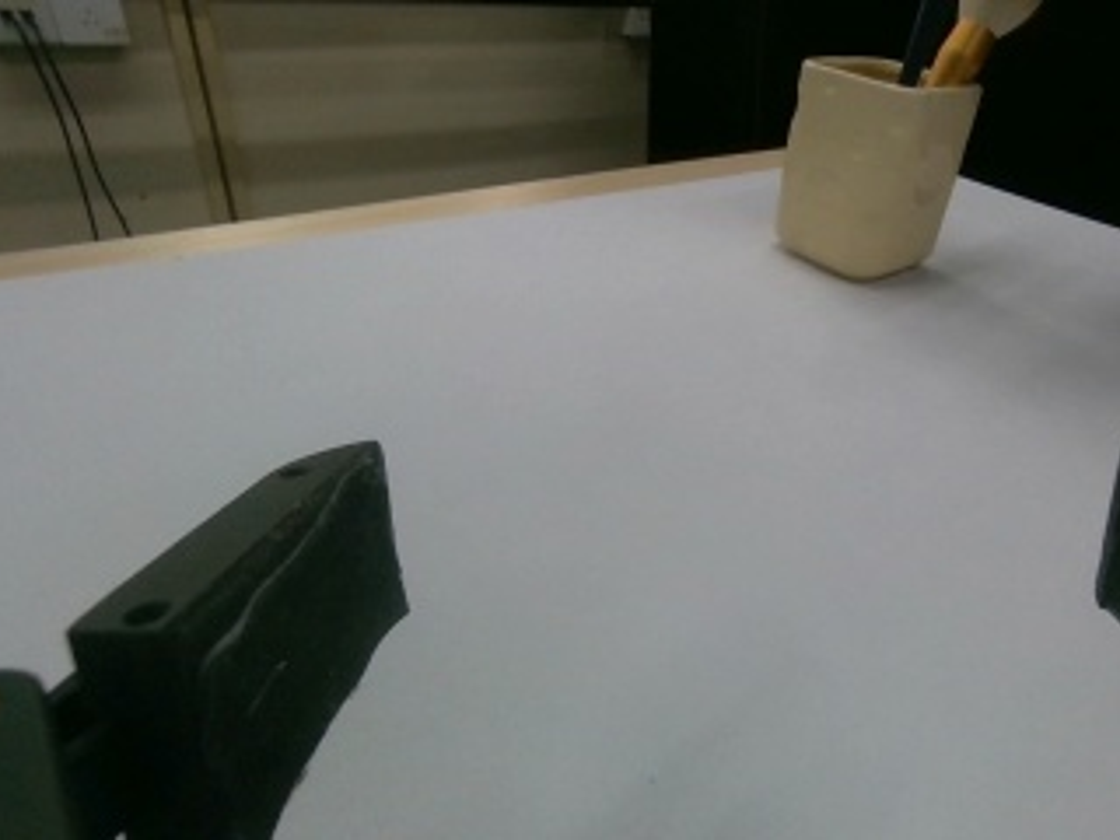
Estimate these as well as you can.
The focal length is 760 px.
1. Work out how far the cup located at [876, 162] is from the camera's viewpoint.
Looks like 0.404 meters.
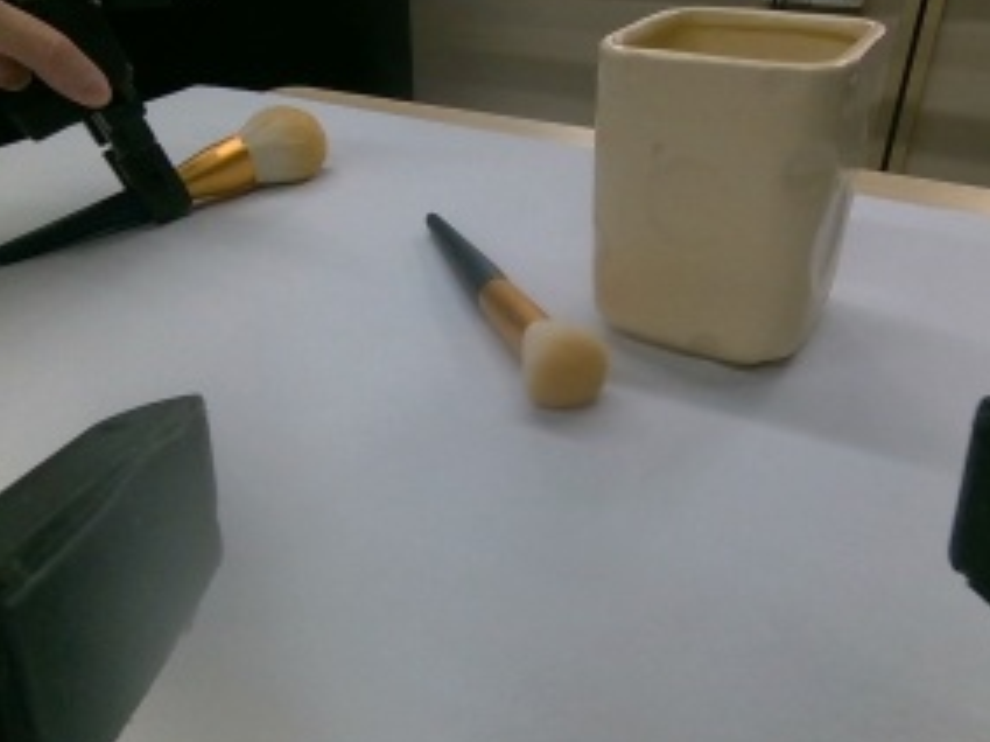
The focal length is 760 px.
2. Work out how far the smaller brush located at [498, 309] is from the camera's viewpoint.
Looks like 0.300 meters.
